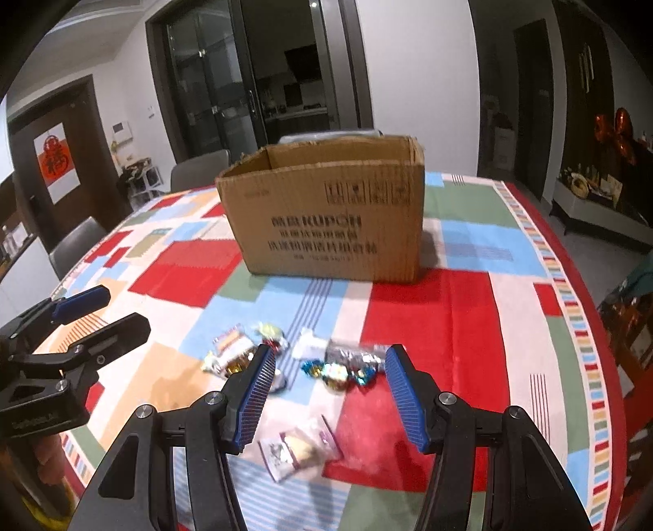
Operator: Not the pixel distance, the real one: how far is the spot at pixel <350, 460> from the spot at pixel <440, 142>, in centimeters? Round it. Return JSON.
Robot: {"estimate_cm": 144}
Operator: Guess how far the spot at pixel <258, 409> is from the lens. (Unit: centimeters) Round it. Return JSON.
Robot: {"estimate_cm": 9}
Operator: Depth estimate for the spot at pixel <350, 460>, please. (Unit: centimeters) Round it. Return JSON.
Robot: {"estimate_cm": 17}
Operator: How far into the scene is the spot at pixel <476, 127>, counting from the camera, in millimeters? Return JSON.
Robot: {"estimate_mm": 992}
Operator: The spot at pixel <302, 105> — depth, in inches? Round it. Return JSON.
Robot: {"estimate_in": 123}
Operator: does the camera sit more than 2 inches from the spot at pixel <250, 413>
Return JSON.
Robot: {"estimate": true}
